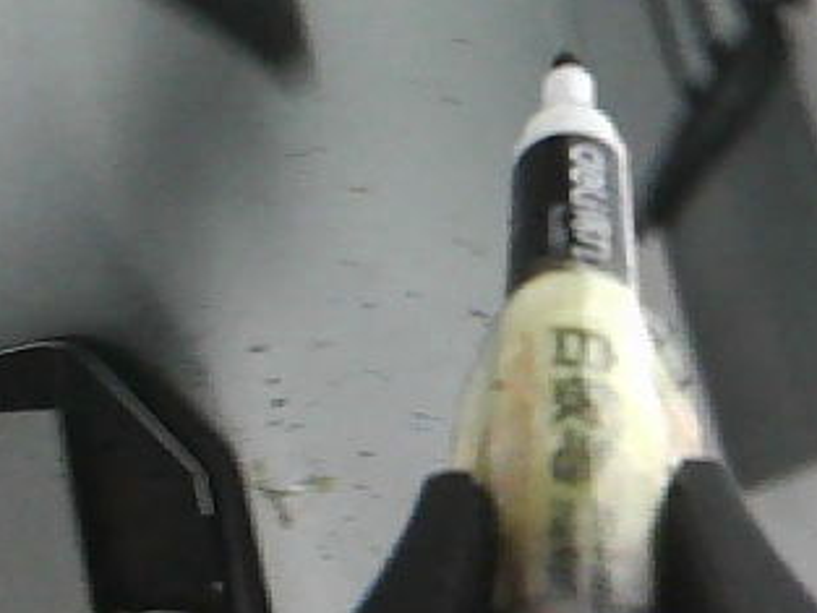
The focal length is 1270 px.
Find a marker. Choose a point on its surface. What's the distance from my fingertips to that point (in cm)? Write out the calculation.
Where the fingertips would meet: pixel (573, 567), depth ≈ 11.7 cm
Marker: pixel (575, 429), depth ≈ 11.5 cm
Forward = object depth - fingertip depth = 11.5 - 11.7 = -0.2 cm
Right of the fingertips ≈ 0.0 cm
Down from the fingertips ≈ -1.3 cm
Straight-line distance = √(forward² + right² + down²) = √((-0.2)² + 0.0² + (-1.3)²) = 1.3 cm
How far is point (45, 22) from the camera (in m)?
1.140
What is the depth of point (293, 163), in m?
1.119
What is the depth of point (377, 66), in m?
1.153
